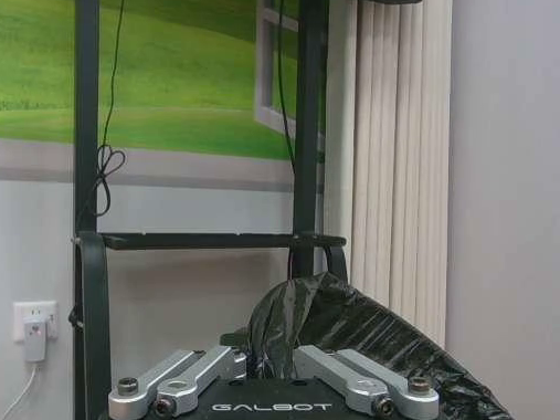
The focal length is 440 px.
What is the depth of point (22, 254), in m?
0.92
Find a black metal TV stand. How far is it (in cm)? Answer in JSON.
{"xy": [91, 315], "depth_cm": 72.1}
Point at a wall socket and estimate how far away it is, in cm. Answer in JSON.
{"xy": [24, 310], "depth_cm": 92.8}
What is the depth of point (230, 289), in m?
1.13
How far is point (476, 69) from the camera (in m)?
1.18
